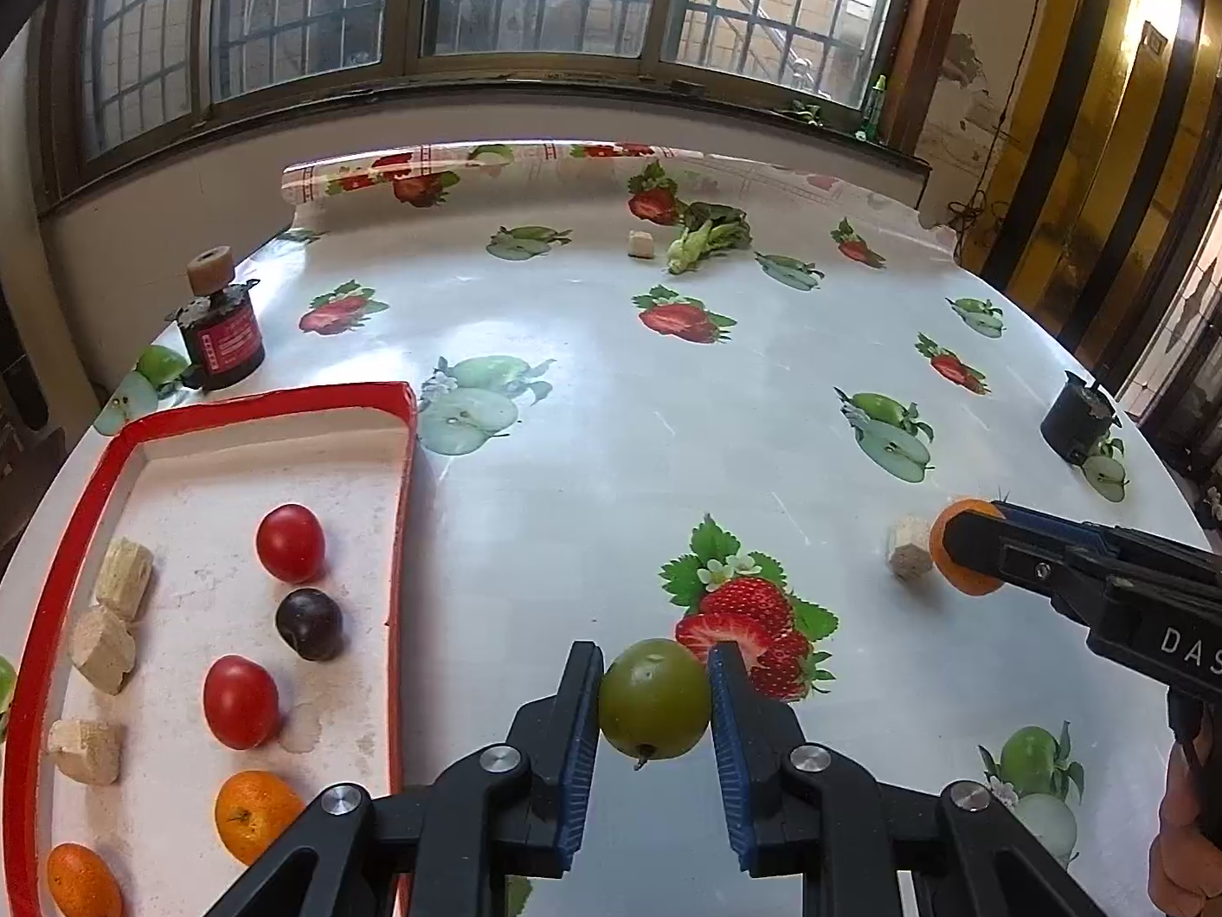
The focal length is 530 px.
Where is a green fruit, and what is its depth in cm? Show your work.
Location: (652, 700)
Edges: (612, 744), (698, 659)
Apparent size = √((698 − 612)² + (744 − 659)²) = 121 px
Real size ≈ 2.6 cm
Distance = focal length × real size / apparent size = 530 × 2.6 / 121 = 11.4 cm
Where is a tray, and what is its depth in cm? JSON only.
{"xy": [344, 457], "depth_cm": 24.4}
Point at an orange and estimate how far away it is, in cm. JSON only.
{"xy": [254, 805], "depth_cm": 11.2}
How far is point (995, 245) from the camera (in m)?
1.169
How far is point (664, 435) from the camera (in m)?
0.293
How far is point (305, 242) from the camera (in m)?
0.414
